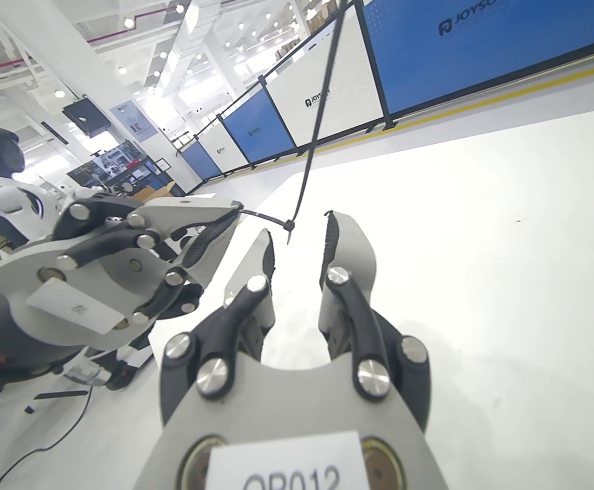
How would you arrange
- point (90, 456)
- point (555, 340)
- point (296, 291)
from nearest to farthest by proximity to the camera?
point (555, 340), point (296, 291), point (90, 456)

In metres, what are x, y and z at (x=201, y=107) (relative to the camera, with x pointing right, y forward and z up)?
(-2.554, 4.803, 2.849)

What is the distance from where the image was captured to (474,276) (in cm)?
20.6

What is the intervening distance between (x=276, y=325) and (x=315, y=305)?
0.060 m

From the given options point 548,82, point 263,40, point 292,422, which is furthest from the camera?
point 263,40

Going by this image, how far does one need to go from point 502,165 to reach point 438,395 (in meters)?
0.304

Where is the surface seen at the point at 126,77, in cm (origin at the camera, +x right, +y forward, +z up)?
(-360.6, 403.6, 298.7)

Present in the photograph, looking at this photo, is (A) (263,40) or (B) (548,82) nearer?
(B) (548,82)

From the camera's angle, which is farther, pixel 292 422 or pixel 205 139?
pixel 205 139

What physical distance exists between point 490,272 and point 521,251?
3.7cm

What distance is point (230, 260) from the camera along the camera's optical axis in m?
0.458

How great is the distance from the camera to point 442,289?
0.694 ft

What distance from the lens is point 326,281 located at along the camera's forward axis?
85 mm

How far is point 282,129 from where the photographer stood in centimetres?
260.8

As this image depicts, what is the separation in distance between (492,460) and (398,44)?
2.137 meters

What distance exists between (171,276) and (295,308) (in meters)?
0.197

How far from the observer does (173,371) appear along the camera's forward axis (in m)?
0.062

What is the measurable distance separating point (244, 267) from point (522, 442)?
0.645ft

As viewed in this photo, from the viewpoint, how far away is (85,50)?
259.4 centimetres

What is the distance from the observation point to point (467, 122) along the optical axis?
4.727ft

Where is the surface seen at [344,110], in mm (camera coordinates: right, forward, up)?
(339, 2080, 1209)

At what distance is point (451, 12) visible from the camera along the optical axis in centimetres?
129.6

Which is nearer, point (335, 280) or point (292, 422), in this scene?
point (292, 422)
